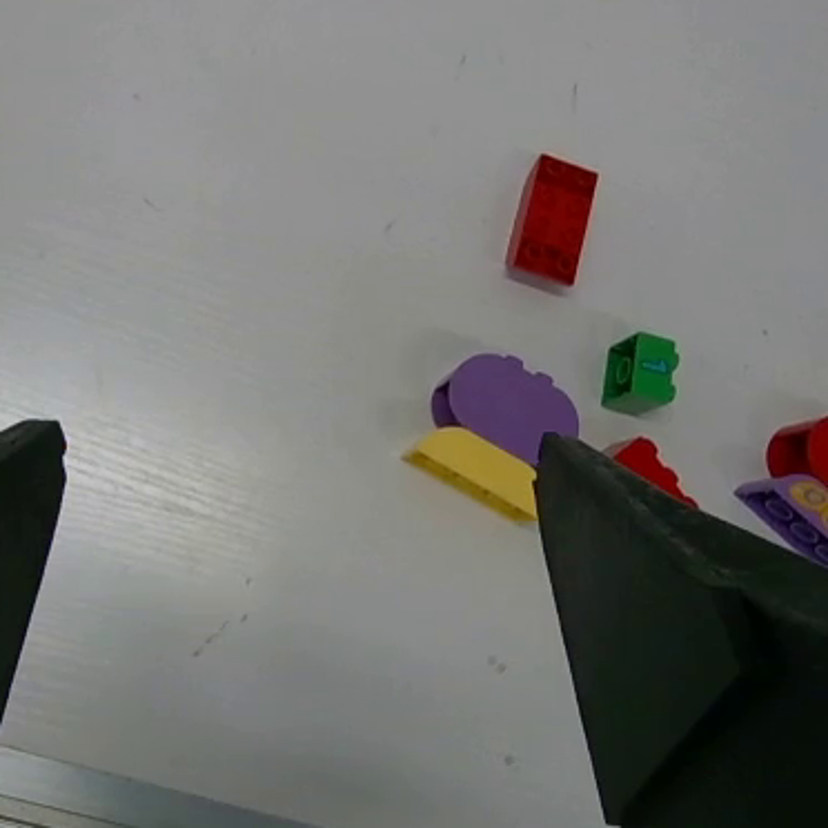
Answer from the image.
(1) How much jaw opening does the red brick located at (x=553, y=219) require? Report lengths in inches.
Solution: ~1.4 in
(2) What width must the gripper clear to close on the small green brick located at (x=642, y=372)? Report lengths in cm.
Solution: ~3.4 cm
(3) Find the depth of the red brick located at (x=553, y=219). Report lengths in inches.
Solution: ~16.9 in
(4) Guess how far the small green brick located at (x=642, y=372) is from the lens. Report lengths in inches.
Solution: ~15.9 in
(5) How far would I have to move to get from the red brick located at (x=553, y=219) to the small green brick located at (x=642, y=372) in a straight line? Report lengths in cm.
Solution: ~8.7 cm
